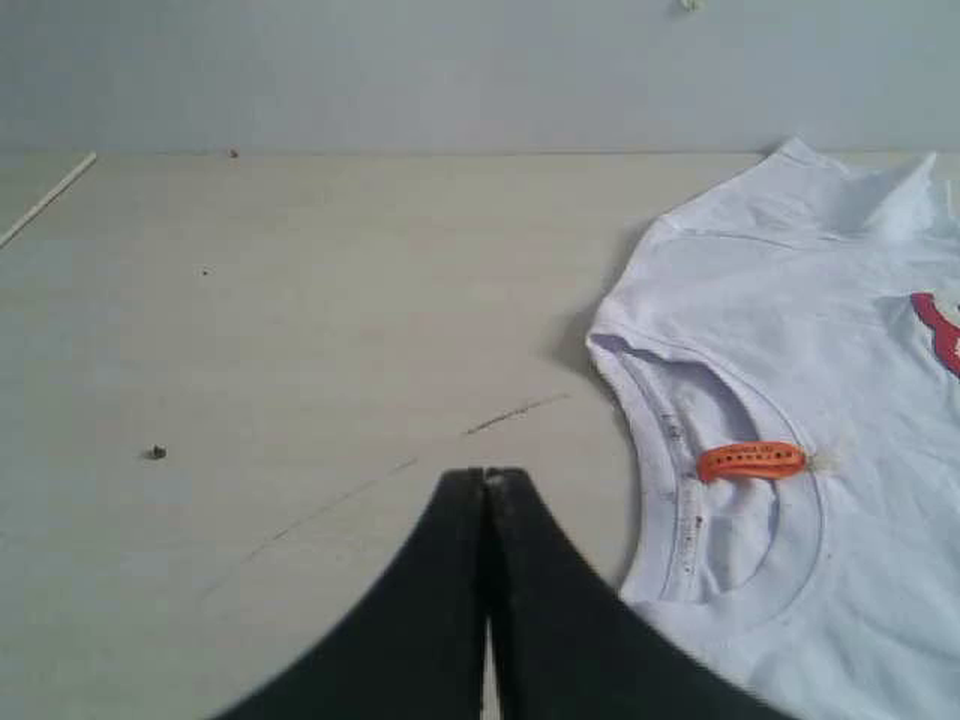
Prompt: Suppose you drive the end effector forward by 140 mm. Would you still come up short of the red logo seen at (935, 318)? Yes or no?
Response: yes

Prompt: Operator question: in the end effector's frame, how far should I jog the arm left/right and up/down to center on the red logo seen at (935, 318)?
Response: right by 270 mm / down by 79 mm

